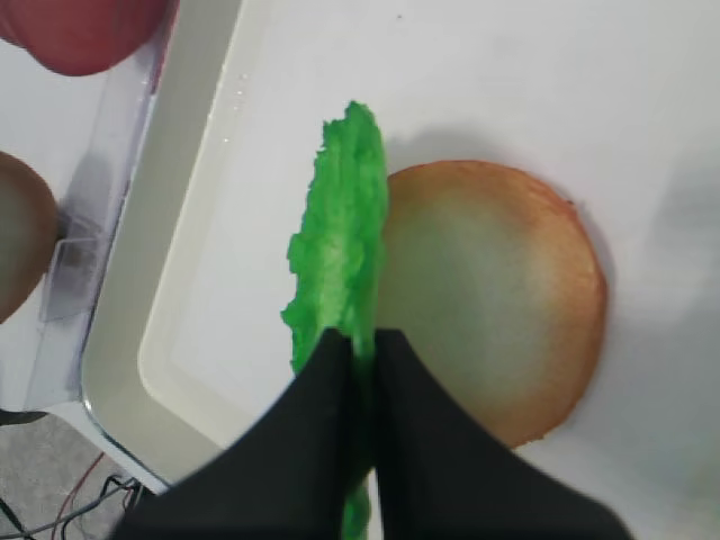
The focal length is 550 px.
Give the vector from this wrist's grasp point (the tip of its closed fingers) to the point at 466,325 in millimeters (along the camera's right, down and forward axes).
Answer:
(34, -2, 54)

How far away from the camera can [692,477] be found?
17.2cm

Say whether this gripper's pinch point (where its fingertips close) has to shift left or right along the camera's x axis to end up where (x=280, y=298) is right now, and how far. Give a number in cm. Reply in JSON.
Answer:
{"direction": "left", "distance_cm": 3.4}

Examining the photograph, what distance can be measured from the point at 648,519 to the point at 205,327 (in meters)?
0.184

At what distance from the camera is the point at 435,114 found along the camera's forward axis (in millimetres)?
196

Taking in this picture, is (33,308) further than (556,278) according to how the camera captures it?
Yes

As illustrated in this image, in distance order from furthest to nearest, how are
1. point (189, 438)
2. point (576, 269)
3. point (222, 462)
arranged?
1. point (189, 438)
2. point (576, 269)
3. point (222, 462)

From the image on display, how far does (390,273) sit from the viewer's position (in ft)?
0.599

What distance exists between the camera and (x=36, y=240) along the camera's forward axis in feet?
0.804

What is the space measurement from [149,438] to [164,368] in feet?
0.102

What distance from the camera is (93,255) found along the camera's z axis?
25.8 centimetres

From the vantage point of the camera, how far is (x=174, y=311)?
0.254 m

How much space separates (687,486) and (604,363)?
0.044 m

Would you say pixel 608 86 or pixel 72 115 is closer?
pixel 608 86

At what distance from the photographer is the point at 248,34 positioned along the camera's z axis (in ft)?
0.736

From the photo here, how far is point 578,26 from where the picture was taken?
0.175 m

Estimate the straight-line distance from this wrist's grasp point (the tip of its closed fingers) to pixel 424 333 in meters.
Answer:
0.062

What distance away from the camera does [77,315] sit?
0.265 metres

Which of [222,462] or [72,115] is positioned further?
[72,115]

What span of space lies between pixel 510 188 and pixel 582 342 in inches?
2.02

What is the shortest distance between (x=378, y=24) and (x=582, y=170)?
90 millimetres

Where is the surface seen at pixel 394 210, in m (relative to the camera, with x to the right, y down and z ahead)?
(0.010, -0.014, 0.181)

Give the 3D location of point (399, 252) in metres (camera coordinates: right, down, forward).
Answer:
(0.012, 0.000, 0.181)

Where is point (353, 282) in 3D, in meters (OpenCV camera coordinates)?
(-0.002, 0.006, 0.118)

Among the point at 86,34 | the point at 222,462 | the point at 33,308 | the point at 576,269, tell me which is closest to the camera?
the point at 222,462

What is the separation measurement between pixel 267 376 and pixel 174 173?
0.096 m

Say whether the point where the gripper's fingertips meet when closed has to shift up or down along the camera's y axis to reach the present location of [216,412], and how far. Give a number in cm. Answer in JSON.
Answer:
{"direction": "down", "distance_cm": 4.7}
